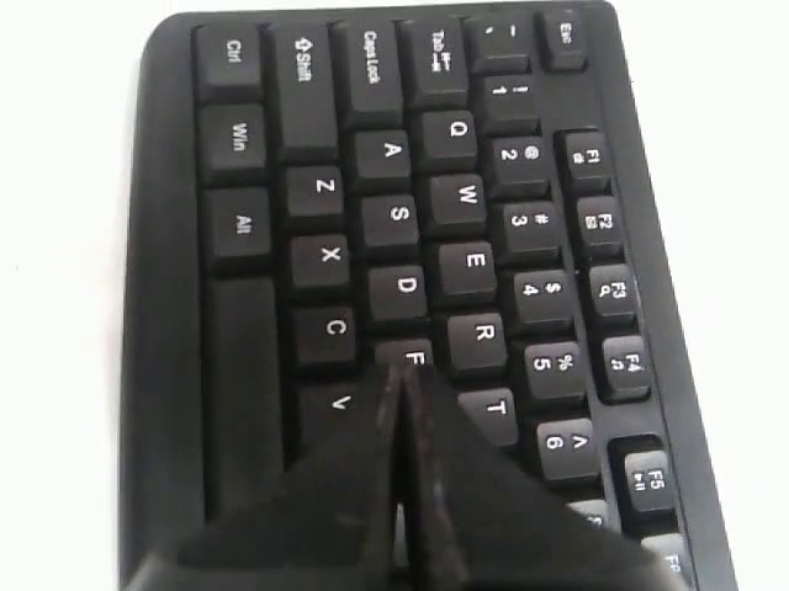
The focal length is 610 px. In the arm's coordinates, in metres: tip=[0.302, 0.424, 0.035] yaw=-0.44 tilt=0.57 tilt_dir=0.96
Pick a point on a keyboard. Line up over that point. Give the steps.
Keyboard: pixel (371, 185)
Spot straight below the gripper: (384, 432)
Offset right in the picture ≈ -0.005 m
Offset up in the picture ≈ 0.064 m
Picture right, in the arm's axes = (cos(yaw), sin(yaw)) = (cos(-0.44), sin(-0.44)) = (0.905, -0.426)
Picture up, in the arm's axes = (-sin(yaw), cos(yaw)) = (0.426, 0.905)
Move = offset right * picture right + offset up * picture up = -0.005 * (0.905, -0.426) + 0.064 * (0.426, 0.905) = (0.023, 0.060) m
Target = tip + move = (0.302, 0.424) + (0.023, 0.060) = (0.325, 0.484) m
Length of the move = sqrt(0.023^2 + 0.060^2) = 0.064 m
Lined up before moving (within 0.02 m)? 0.064 >= 0.02, so no
